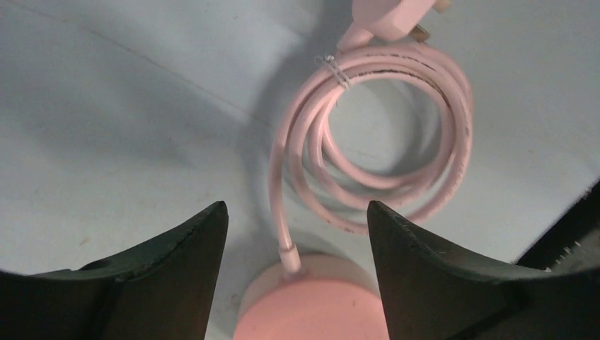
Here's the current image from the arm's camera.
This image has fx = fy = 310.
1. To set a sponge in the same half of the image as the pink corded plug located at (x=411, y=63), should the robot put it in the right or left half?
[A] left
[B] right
B
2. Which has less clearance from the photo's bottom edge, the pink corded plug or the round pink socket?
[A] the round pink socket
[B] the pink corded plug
A
